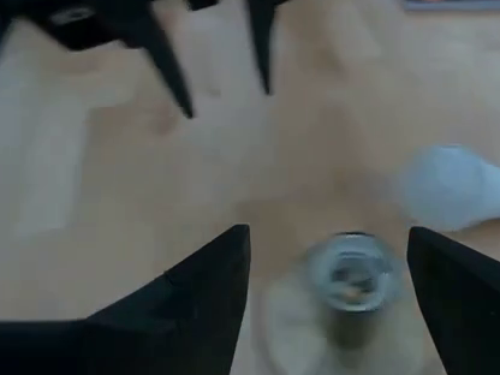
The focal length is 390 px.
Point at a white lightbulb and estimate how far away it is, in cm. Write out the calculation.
Pixel: (458, 191)
Opposite edges: (453, 230), (485, 161)
Span in pixels = √((485 − 453)² + (230 − 161)²) = 76 px
True span ≈ 4.9 cm
Depth = focal length × true span / span in pixels = 390 × 4.9 / 76 = 25.1 cm
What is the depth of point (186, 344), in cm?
6.1
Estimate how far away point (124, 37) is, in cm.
22.4
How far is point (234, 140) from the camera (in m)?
0.341
